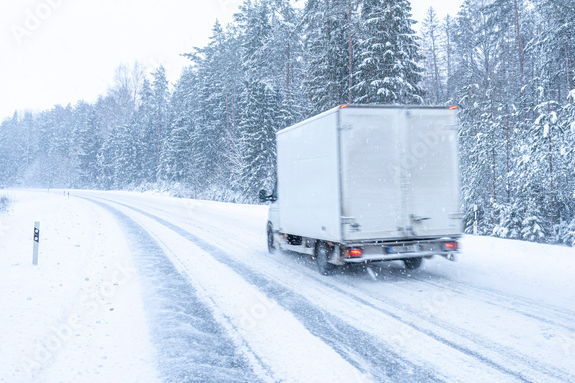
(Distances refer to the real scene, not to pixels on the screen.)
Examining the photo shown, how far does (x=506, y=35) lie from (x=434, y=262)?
2422 centimetres

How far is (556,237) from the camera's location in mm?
18955

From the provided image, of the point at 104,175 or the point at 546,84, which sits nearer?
the point at 546,84

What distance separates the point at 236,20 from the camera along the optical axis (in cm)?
4096

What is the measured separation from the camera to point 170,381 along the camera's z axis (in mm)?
4995

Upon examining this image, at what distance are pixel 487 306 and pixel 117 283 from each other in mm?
6841

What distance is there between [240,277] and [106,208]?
26939 mm

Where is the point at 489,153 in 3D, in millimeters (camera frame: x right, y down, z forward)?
(9516, -1804, 21948)

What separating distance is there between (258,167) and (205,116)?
14.8 meters

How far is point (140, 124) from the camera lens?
6961 cm

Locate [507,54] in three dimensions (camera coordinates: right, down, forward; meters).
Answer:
(15.29, -9.54, 31.79)

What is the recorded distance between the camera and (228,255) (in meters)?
13.3

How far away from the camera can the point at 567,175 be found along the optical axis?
17.6 metres

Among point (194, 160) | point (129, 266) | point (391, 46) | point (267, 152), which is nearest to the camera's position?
point (129, 266)

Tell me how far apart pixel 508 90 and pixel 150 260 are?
77.0 feet

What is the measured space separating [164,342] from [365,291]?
12.3ft

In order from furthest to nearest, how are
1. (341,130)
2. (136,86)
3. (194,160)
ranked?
1. (136,86)
2. (194,160)
3. (341,130)

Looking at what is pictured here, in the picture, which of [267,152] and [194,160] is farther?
[194,160]

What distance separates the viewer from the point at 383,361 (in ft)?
17.0

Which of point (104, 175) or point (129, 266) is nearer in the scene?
point (129, 266)

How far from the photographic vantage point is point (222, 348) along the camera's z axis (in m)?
5.90

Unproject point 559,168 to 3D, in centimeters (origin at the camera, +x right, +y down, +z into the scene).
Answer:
(1037, -88, 1757)

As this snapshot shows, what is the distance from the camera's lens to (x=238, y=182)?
37939 mm
